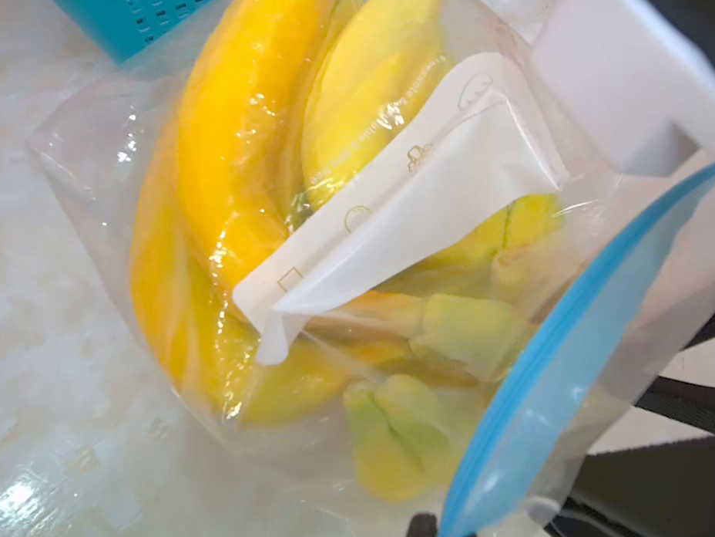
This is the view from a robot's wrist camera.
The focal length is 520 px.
Q: how much further back is the point at (303, 267) compared to the point at (689, 116)
(Unit: mm) Digits only.
A: 97
Q: Depth of the banana seen at (256, 95) from the viewer (mm)? Digits only.
A: 166
Q: What's the distance to the point at (310, 510) from the camera position (mm)? Digits only.
A: 231
